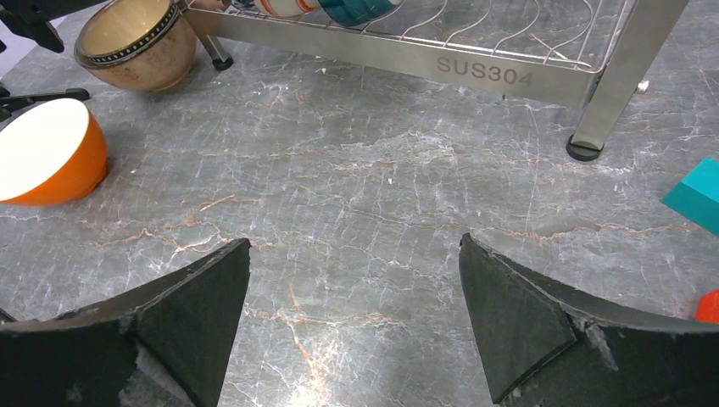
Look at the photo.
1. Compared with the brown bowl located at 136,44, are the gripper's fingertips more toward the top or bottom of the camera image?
Bottom
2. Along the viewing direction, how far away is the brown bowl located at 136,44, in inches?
14.1
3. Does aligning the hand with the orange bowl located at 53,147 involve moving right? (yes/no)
No
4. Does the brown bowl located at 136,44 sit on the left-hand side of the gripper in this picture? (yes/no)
Yes
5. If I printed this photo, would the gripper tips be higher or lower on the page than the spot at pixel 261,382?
Higher
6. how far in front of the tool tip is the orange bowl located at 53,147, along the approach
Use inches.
7.4
